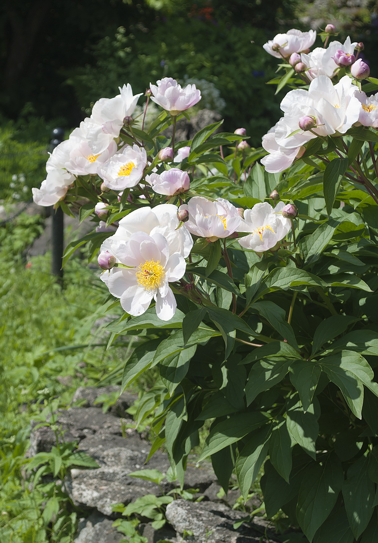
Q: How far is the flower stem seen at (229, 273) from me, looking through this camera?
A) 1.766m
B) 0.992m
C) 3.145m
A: B)
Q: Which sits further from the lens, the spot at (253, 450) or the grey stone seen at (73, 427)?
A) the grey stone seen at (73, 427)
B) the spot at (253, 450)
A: A)
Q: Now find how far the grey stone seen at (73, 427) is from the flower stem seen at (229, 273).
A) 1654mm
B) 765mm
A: B)
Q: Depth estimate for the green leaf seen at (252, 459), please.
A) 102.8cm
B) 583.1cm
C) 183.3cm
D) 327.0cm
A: A)
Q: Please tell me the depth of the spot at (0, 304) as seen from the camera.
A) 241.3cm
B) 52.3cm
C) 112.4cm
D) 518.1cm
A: A)
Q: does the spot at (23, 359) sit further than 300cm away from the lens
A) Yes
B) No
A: B)
